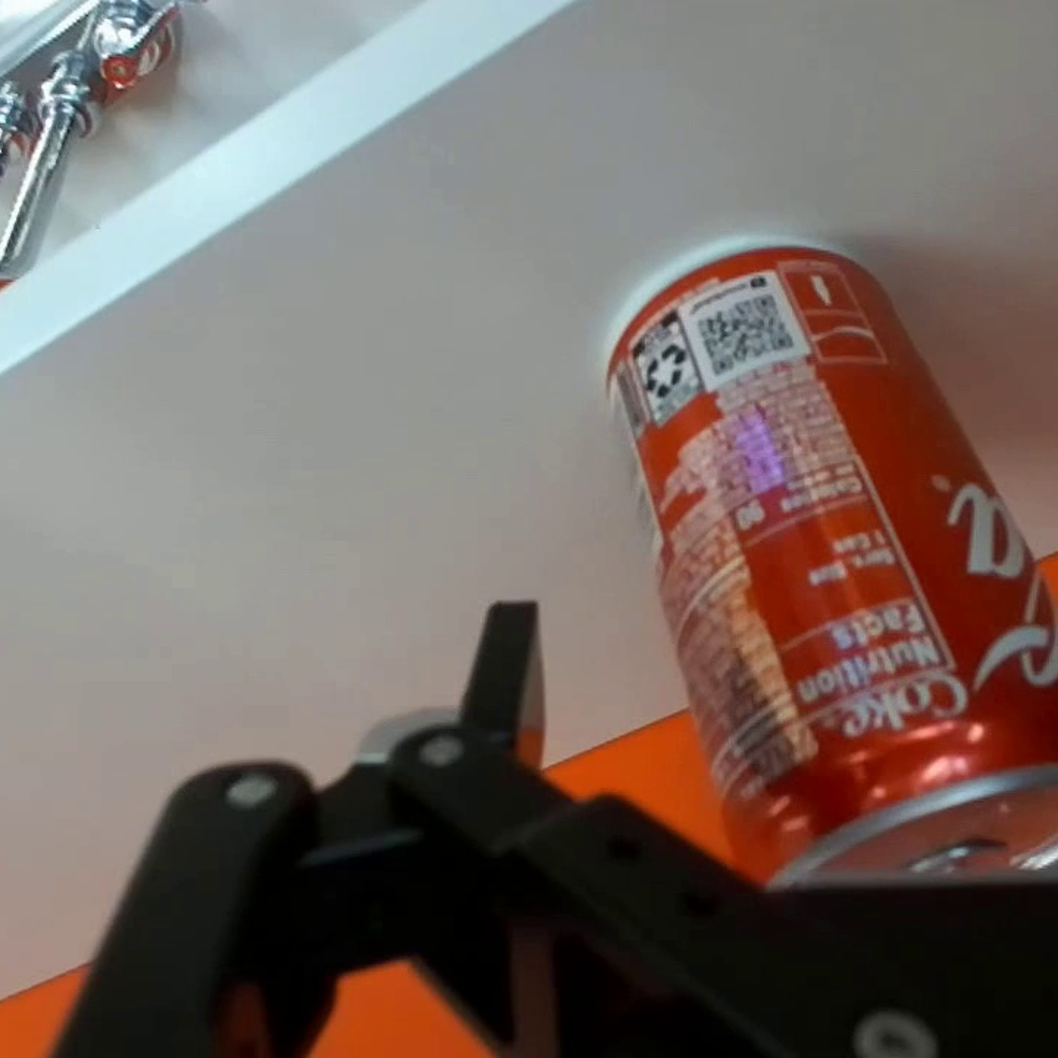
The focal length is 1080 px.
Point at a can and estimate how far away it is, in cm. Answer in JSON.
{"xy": [902, 707], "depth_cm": 13.7}
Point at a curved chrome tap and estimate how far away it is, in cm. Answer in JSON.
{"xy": [125, 46], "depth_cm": 58.8}
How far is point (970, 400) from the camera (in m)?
0.232
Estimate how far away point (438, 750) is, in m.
0.116
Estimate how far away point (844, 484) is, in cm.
15.6
